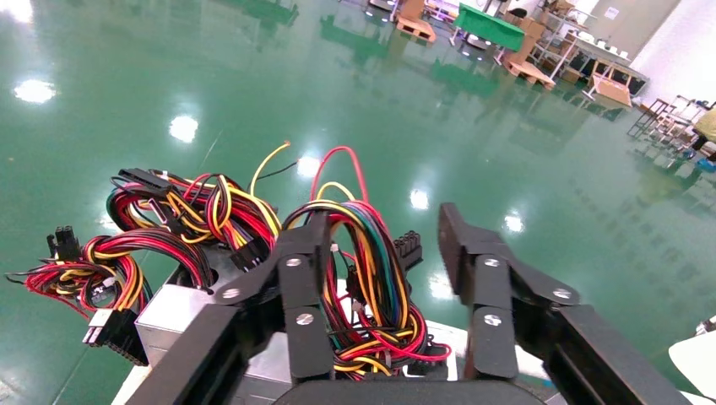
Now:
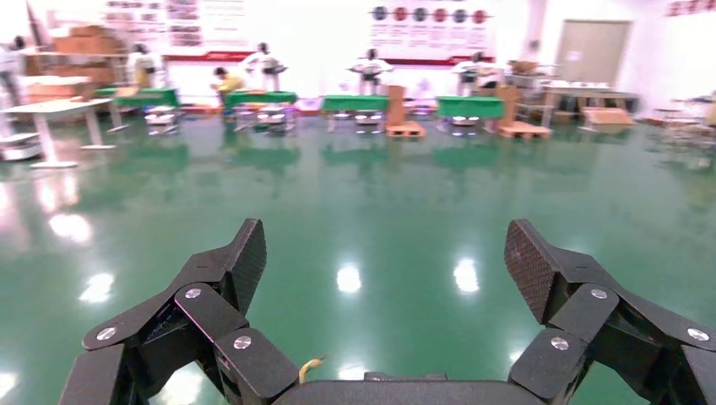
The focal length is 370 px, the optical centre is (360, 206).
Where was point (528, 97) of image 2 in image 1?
[549, 41]
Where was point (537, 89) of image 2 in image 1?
[560, 36]
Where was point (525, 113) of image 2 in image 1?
[538, 57]
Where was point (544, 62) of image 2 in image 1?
[581, 7]
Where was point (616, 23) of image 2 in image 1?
out of view
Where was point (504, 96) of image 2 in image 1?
[528, 30]
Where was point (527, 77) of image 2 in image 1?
[558, 18]
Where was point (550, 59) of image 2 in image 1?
[589, 7]
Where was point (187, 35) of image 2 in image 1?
out of view
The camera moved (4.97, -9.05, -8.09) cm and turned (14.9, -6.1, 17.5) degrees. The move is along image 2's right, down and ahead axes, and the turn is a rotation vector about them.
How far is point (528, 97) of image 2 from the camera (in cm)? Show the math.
Same point in image 1: (549, 41)
Lens distortion: small
Without the rotation = (549, 41) rotated by (-14.9, 6.1, -17.5) degrees = (537, 89)
Parallax in x = 537 - 528 = 9 px, too small to triangulate
Depth by eye ~ 518.3 cm
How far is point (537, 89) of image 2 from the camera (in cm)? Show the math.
Same point in image 1: (560, 36)
Lens distortion: small
Without the rotation = (560, 36) rotated by (-14.9, 6.1, -17.5) degrees = (545, 81)
Parallax in x = 545 - 537 = 8 px, too small to triangulate
Depth by eye ~ 514.7 cm
